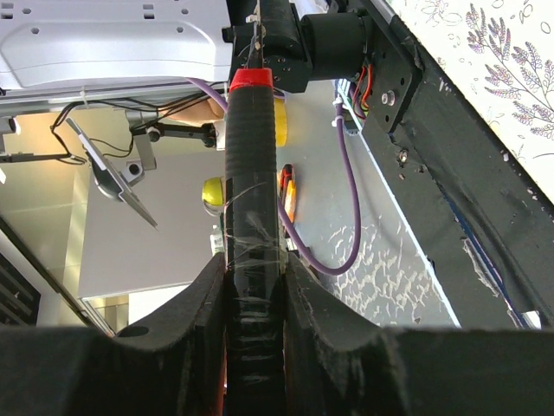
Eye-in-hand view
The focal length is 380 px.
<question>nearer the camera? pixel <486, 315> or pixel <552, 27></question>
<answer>The closer one is pixel <552, 27>.</answer>
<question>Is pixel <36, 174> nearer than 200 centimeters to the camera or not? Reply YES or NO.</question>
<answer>NO</answer>
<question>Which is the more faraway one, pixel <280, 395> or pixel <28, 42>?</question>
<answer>The more distant is pixel <28, 42>.</answer>
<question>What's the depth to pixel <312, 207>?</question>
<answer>Somewhere near 65 centimeters.</answer>
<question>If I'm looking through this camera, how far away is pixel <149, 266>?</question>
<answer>218 centimeters, roughly.</answer>
